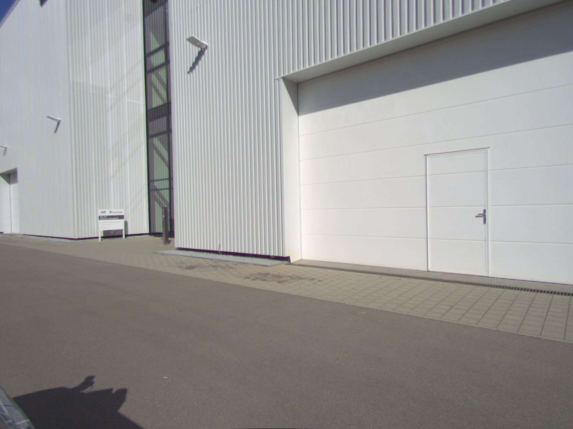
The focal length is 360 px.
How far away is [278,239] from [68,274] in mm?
5102

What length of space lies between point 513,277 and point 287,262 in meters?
4.62

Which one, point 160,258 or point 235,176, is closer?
point 235,176

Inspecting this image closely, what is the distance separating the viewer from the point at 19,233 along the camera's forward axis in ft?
82.0

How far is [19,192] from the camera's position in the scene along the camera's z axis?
74.2ft

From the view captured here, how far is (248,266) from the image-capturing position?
8.39 metres

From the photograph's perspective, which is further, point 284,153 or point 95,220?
point 95,220

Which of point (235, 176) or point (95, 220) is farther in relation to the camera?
point (95, 220)

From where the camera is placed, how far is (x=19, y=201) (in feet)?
81.6

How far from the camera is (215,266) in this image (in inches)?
340

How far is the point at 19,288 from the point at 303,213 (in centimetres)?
632

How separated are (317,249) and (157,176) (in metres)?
14.4

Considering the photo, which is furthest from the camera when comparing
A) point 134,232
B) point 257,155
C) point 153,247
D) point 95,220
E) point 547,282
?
point 134,232

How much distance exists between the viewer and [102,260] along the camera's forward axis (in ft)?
34.6

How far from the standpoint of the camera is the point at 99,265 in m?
9.55

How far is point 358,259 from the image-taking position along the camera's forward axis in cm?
809

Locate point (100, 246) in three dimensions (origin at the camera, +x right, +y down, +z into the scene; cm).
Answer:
(-803, 133, 1523)

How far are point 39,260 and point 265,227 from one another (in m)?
7.83

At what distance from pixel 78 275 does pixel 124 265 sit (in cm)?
132

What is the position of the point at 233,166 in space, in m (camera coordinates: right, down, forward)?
(-1.44, -1.27, 9.63)

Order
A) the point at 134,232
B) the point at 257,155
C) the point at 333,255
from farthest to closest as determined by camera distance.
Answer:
the point at 134,232 → the point at 257,155 → the point at 333,255

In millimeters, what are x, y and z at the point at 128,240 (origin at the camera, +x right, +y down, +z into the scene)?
(-8084, 1292, 18002)

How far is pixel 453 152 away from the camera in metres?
6.78
